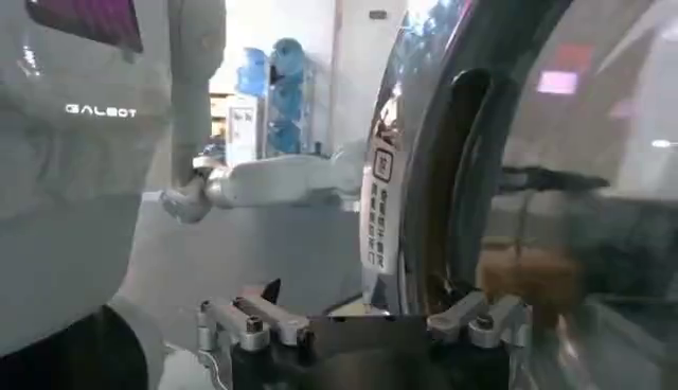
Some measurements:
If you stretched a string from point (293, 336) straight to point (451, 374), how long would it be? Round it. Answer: 6 cm
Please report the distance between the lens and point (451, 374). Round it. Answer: 12 cm
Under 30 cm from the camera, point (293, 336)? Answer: yes
